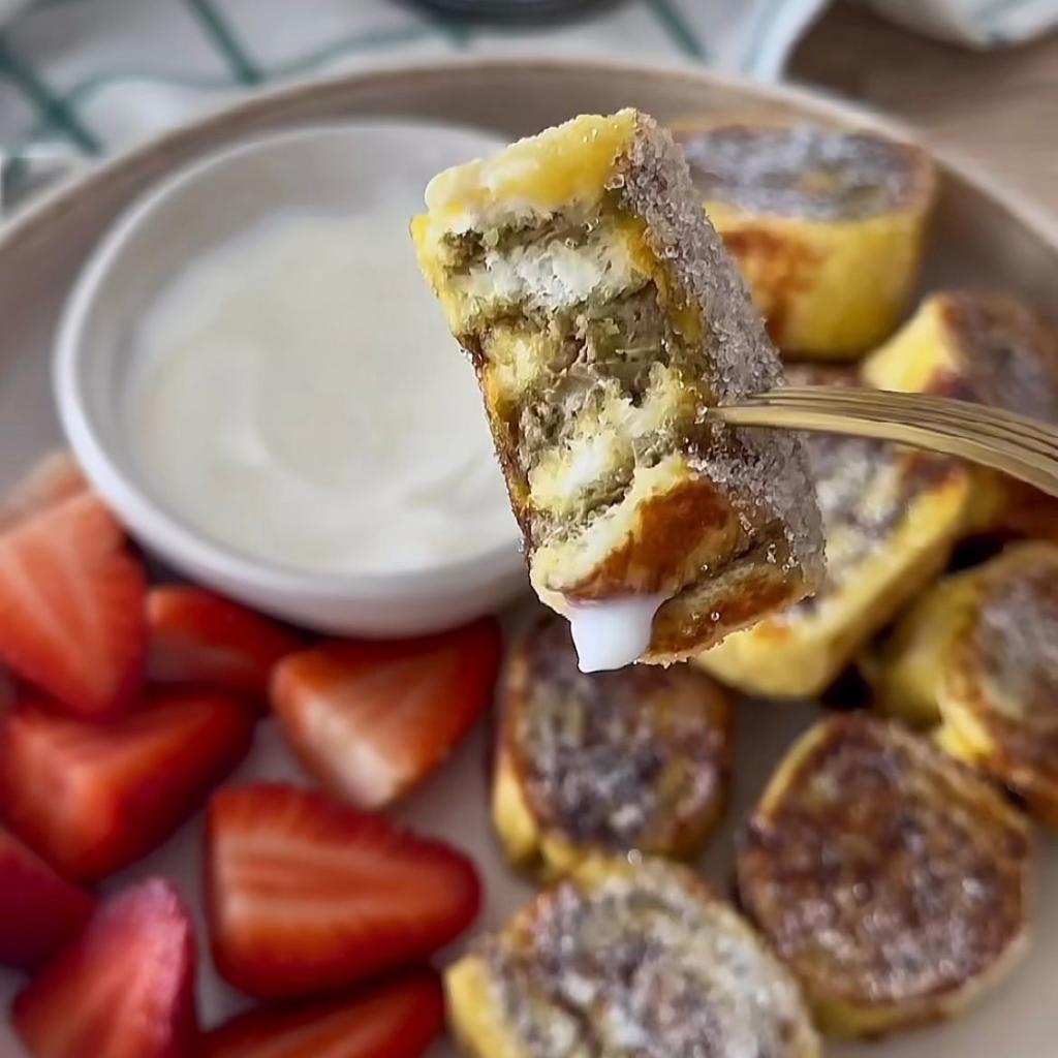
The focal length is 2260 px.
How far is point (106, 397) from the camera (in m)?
0.33
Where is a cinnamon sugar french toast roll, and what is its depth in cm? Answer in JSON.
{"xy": [619, 390], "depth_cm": 23.5}
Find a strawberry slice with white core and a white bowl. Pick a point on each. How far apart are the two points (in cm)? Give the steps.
Strawberry slice with white core: pixel (322, 891), depth ≈ 30.6 cm
White bowl: pixel (138, 282), depth ≈ 34.5 cm
Gap in the image plane ≈ 9.2 cm
Depth gap = 34.5 − 30.6 = 3.9 cm
Distance = √(gap in the image plane² + depth gap²) = √(9.2² + 3.9²) = 10.0 cm
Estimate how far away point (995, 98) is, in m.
0.42
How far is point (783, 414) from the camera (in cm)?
23.0
